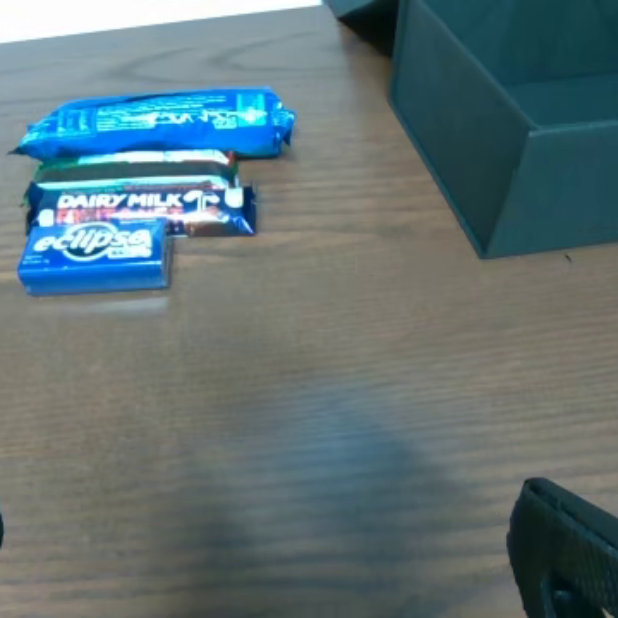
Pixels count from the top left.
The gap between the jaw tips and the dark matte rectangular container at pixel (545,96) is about 16.8 in.
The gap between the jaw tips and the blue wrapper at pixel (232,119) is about 11.8 in.
